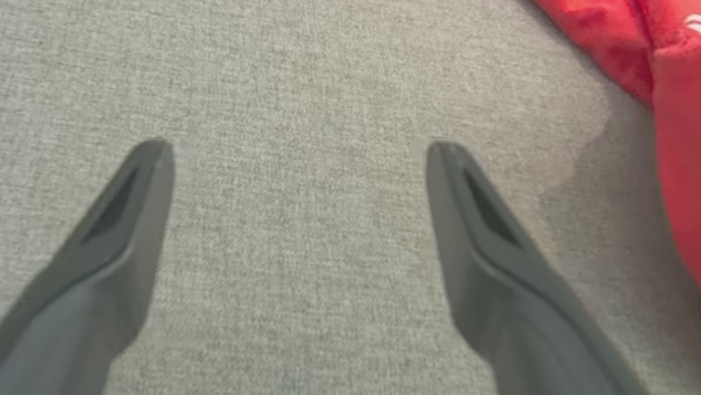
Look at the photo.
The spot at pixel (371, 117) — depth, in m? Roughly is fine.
0.20
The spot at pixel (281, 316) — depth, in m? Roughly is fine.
0.16
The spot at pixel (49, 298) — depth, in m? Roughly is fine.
0.07
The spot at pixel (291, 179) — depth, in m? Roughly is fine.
0.18
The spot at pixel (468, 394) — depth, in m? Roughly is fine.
0.17
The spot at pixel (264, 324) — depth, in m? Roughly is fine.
0.16
